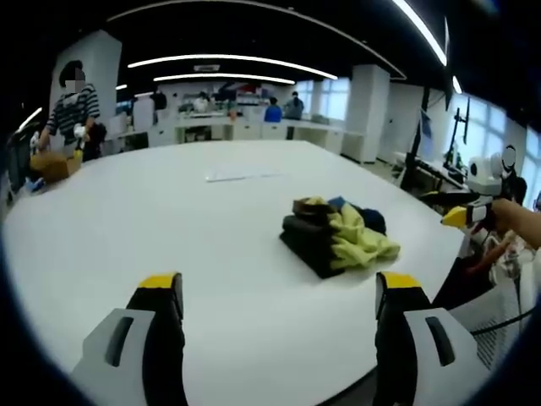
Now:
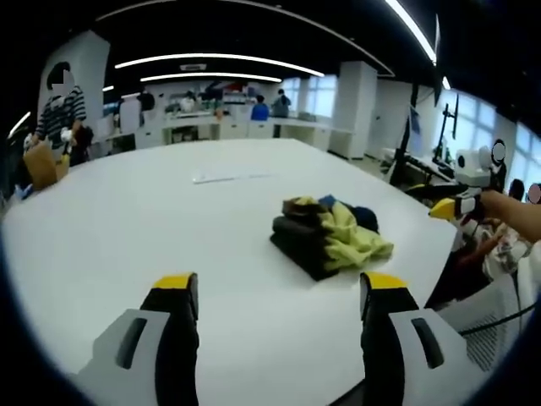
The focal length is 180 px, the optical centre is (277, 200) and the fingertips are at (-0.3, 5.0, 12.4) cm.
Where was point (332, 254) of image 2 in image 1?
[339, 253]
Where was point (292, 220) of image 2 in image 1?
[301, 219]
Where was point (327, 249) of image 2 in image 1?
[334, 248]
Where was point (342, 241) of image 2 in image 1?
[349, 241]
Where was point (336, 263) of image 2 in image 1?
[342, 262]
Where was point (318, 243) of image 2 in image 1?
[325, 241]
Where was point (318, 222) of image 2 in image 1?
[326, 221]
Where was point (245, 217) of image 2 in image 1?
[255, 216]
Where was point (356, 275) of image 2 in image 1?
[363, 274]
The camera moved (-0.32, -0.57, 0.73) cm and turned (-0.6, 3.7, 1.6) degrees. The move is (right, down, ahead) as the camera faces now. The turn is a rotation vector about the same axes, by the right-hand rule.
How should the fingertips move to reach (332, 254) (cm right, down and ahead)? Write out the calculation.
Same point in image 1: (339, 253)
Lens distortion: small
Corrected for the turn = (339, 253) rotated by (0.6, -3.7, -1.6) degrees = (327, 248)
Parallax in y = 248 - 254 = -6 px, too small to triangulate
Depth by eye ≈ 25.6 cm
Right of the camera ≈ 8.4 cm
Down from the camera ≈ 8.2 cm
Offset = (right, down, depth) - fingertips = (8.4, 8.2, 25.6) - (-0.3, 5.0, 12.4) = (8.7, 3.2, 13.2) cm
Would the fingertips close on that exact spot? no
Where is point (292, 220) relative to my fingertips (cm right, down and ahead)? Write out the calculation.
Same point in image 1: (301, 219)
Lens distortion: small
Corrected for the turn = (301, 219) rotated by (0.6, -3.7, -1.6) degrees = (290, 216)
Parallax in y = 216 - 220 = -4 px, too small to triangulate
Depth by eye ≈ 29.4 cm
Right of the camera = (x - centre x) · depth / focal length = (292 - 277) · 29.4 / 180 = 2.5 cm
Down from the camera = (y - centre y) · depth / focal length = (220 - 200) · 29.4 / 180 = 3.3 cm
Offset = (right, down, depth) - fingertips = (2.5, 3.3, 29.4) - (-0.3, 5.0, 12.4) = (2.8, -1.7, 17.0) cm
Would the fingertips close on that exact spot? no
